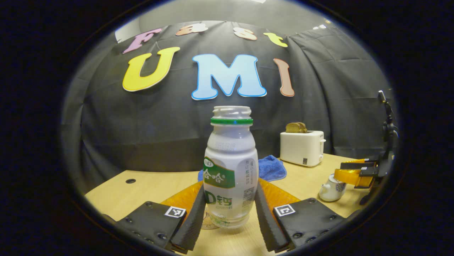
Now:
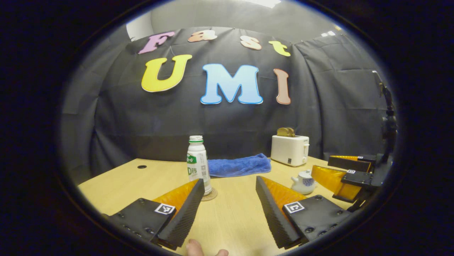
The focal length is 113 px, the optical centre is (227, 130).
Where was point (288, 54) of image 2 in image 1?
[285, 45]
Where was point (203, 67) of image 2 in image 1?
[193, 58]
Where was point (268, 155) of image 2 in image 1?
[277, 155]
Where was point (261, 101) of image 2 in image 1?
[264, 93]
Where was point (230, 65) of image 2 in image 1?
[224, 56]
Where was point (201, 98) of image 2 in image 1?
[192, 93]
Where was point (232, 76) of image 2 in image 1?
[228, 66]
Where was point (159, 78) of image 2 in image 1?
[141, 75]
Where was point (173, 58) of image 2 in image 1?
[159, 52]
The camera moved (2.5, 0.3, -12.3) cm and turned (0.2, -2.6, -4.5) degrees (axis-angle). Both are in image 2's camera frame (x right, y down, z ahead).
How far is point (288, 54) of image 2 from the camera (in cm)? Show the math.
Match in image 1: (285, 45)
Lens distortion: too large to triangulate
Estimated depth ~ 72.3 cm
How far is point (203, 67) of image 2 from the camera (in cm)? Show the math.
Match in image 1: (193, 58)
Lens distortion: too large to triangulate
Estimated depth ~ 61.7 cm
